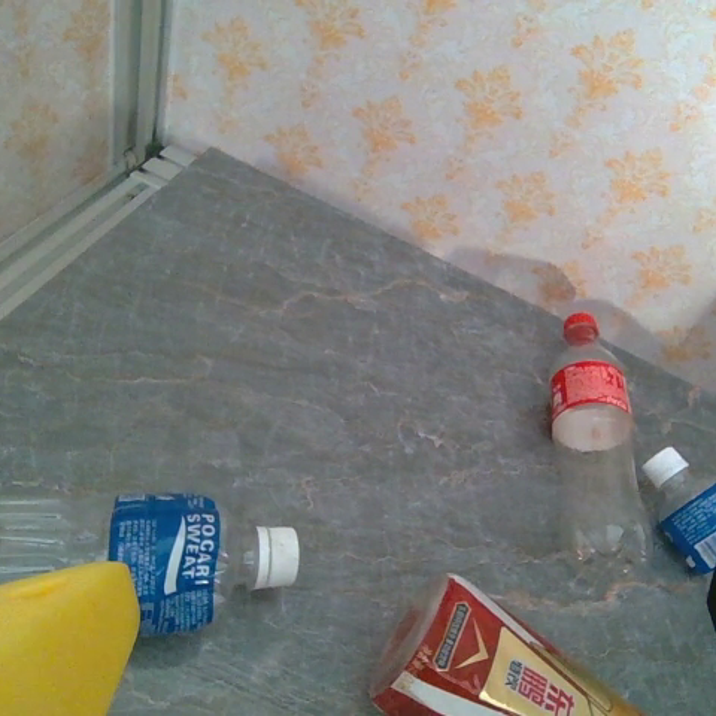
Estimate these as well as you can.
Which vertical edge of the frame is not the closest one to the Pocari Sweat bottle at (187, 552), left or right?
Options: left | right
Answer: right
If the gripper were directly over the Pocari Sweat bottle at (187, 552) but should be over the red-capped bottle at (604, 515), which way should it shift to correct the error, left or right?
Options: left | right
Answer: right
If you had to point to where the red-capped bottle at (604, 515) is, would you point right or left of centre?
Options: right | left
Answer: right
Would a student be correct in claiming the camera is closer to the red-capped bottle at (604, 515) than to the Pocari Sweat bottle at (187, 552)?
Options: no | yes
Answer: no
